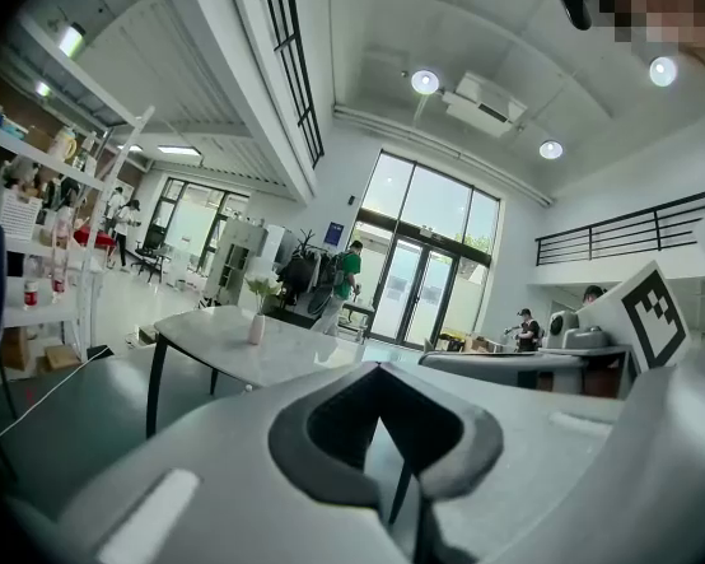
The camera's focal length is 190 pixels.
what is distance of the spot at pixel x=288, y=129 to the camera
Round it. Reply in plain English.
Answer:
7 ft from the camera.
What's the depth to the spot at pixel x=461, y=150? Round it. Reply in plain English.
Answer:
12 ft or so.
Tell me how far it is between the spot at pixel x=209, y=197 and the spot at pixel x=456, y=227. Round it. Reply in plain English.
Answer:
Looks like 21 ft.
